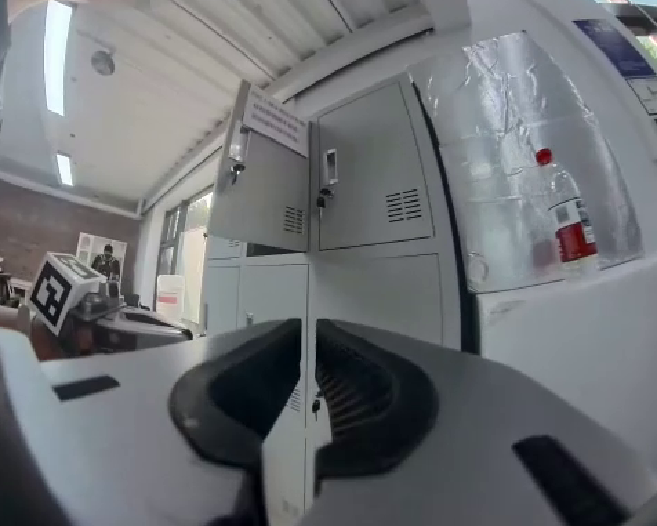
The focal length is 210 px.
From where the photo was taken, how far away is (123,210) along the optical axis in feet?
10.309

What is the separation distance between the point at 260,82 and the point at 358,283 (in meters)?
1.817

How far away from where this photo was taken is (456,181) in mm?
414

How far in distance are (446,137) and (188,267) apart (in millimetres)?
3141

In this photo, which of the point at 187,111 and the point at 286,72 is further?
the point at 187,111

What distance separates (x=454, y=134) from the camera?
1.342 feet

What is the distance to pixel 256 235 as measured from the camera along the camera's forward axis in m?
0.418

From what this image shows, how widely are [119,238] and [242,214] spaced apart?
5.028 meters

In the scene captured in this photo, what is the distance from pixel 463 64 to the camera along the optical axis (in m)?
0.374

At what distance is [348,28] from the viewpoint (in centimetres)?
85.0

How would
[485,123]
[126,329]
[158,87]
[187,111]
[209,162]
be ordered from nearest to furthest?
1. [126,329]
2. [485,123]
3. [158,87]
4. [187,111]
5. [209,162]

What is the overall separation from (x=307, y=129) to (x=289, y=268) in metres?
0.427

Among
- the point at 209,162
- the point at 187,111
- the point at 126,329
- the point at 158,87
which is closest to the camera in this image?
the point at 126,329

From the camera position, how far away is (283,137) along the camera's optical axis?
475 millimetres

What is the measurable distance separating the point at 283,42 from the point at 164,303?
2.389m

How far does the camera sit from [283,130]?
477mm

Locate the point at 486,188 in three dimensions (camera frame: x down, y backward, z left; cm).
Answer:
(-14.7, -38.4, -35.1)

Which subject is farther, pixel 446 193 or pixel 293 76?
pixel 293 76

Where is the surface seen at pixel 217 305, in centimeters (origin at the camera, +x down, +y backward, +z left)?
(17.4, -73.6, 41.4)

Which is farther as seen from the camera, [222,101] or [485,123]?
[222,101]

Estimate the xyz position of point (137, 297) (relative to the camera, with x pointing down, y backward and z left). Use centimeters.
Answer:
(44.9, -169.3, 194.2)

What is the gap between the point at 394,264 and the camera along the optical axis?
0.408 m

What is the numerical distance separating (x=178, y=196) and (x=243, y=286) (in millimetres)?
3145
